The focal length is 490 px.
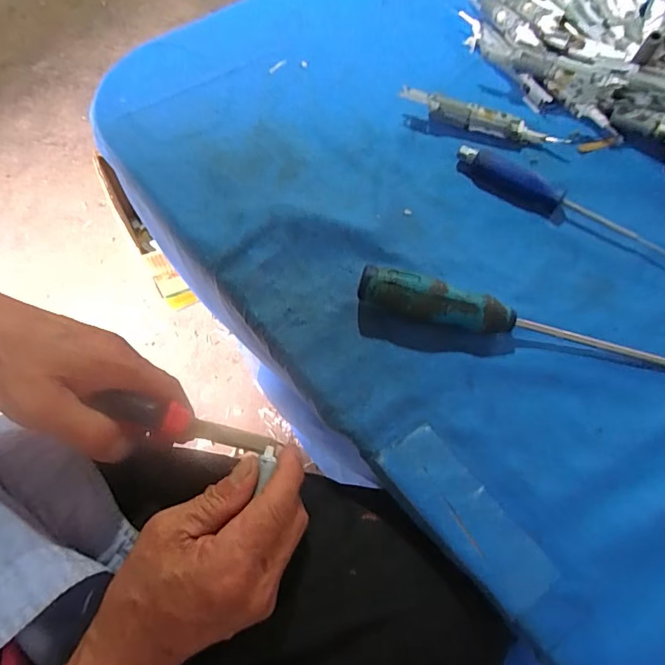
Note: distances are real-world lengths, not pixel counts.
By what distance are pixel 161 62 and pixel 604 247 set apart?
1.383 ft

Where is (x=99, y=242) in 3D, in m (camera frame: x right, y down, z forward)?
(-0.539, -0.208, 1.125)

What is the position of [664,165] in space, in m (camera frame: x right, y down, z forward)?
(0.282, -0.142, 0.421)

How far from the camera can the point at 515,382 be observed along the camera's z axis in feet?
1.076

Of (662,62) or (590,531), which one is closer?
(590,531)

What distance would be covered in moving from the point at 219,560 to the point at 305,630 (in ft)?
0.268

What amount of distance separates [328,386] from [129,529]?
160 mm

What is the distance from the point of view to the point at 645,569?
0.279 m

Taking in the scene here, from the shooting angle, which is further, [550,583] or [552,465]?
[552,465]

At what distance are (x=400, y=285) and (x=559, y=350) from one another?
0.396ft

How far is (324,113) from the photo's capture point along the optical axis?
44.0 cm

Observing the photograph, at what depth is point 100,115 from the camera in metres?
0.441

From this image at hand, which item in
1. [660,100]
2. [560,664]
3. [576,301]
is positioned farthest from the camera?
[660,100]

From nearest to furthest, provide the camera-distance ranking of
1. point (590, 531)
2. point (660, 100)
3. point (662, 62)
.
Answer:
1. point (590, 531)
2. point (660, 100)
3. point (662, 62)

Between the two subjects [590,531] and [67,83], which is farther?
[67,83]

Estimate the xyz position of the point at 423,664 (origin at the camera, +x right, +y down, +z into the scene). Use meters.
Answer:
(0.055, 0.202, 0.293)

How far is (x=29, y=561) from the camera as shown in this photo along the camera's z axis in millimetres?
272

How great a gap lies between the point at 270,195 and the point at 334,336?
0.426 feet

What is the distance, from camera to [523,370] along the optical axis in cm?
33.2

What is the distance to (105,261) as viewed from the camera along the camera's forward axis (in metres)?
1.118

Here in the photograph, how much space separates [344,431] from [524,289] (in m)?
0.173

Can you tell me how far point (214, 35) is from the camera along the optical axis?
1.562 ft

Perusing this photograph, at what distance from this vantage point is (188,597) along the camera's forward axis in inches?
9.74
